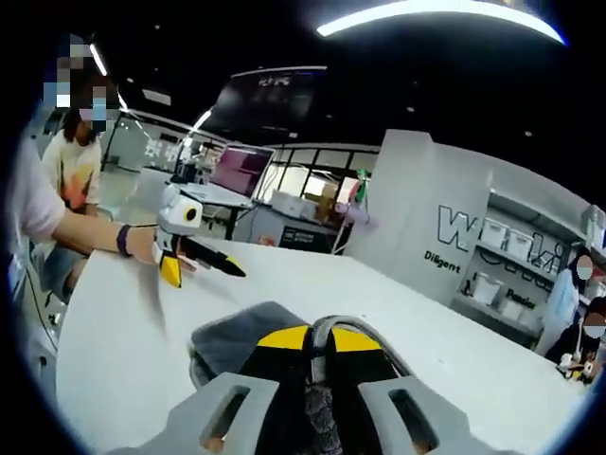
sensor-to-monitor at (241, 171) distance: 789 mm
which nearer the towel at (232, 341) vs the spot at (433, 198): The towel at (232, 341)
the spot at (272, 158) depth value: 752 mm
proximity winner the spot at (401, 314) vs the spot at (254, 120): The spot at (401, 314)
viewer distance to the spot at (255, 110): 699 mm
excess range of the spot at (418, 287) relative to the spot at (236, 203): 1671 mm
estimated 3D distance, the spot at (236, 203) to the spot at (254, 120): 360 mm
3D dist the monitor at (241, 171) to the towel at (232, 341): 748 mm
